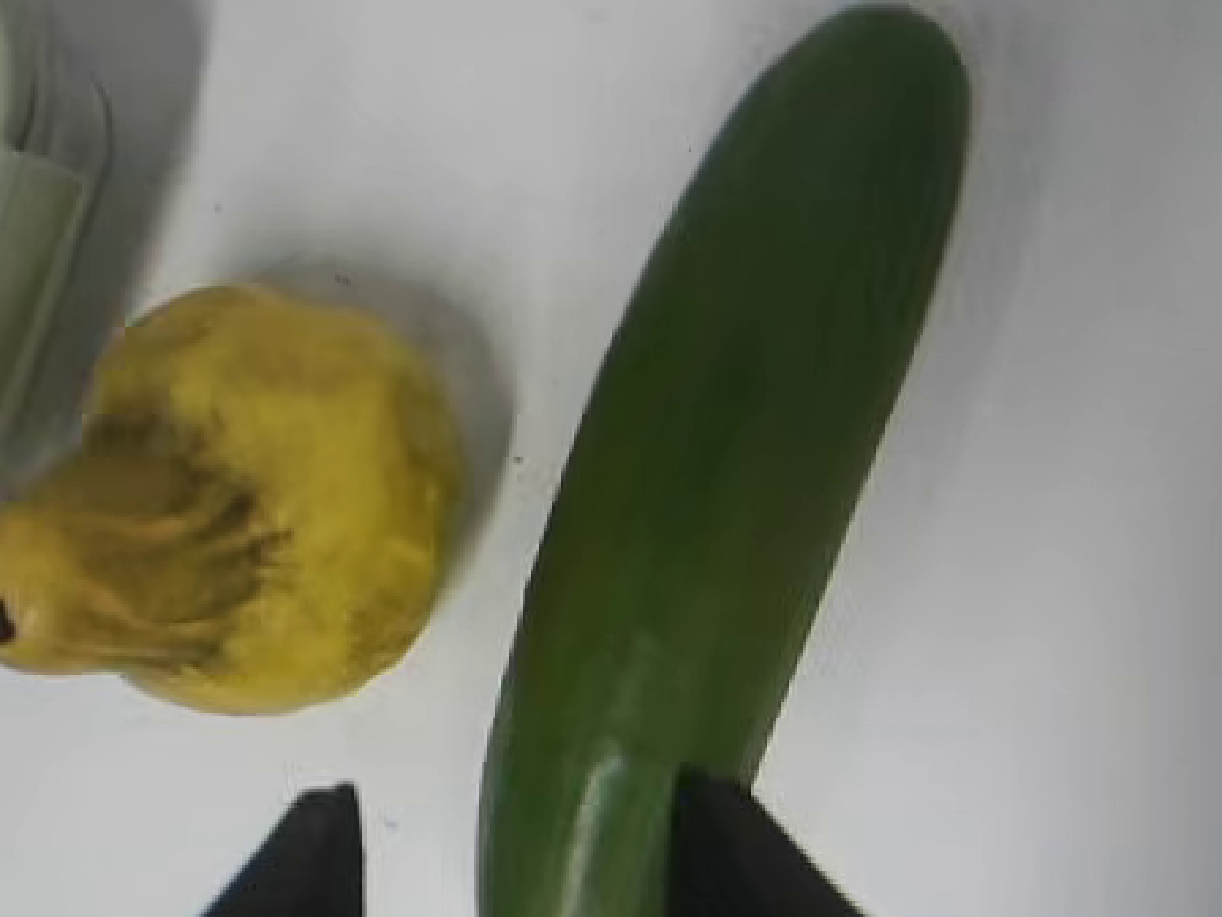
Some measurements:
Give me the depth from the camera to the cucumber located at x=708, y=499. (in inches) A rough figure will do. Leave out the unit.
8

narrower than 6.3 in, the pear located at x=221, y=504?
yes

